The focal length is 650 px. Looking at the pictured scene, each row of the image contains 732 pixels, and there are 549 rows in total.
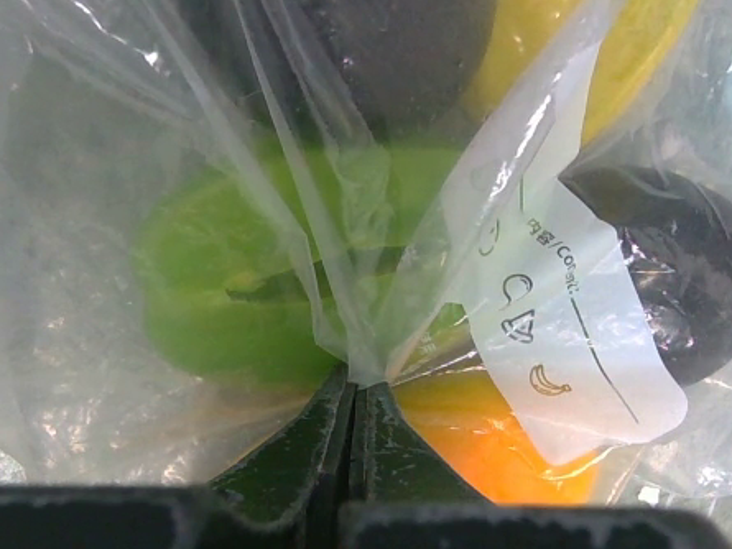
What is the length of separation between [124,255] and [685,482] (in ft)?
0.76

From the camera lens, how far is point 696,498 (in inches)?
10.47

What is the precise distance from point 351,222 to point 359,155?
0.055 ft

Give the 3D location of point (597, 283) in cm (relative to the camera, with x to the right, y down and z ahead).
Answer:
(5.2, 0.2, 14.4)

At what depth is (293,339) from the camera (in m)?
0.17

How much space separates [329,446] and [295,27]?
0.10m

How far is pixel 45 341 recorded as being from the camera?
0.526 ft

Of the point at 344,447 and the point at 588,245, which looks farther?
the point at 588,245

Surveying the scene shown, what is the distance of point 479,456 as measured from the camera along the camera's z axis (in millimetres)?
154

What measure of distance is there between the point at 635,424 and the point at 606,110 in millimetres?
87

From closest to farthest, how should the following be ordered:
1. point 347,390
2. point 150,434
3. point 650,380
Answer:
point 347,390 → point 650,380 → point 150,434

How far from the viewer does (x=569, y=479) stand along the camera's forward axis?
0.530 feet

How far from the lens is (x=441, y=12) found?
161 mm

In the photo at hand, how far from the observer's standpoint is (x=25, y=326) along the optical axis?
158mm

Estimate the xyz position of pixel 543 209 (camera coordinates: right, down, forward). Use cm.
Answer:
(4.0, -1.5, 14.6)

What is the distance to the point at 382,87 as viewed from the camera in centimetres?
16.1

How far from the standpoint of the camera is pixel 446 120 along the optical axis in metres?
0.17

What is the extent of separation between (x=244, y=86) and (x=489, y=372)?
0.291ft

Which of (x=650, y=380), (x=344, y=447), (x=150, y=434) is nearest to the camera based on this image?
(x=344, y=447)

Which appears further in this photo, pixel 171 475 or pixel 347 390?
pixel 171 475

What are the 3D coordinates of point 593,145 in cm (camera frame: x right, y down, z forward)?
(6.5, -3.7, 18.3)

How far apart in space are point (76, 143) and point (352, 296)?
73 millimetres

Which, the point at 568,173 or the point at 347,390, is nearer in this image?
the point at 347,390
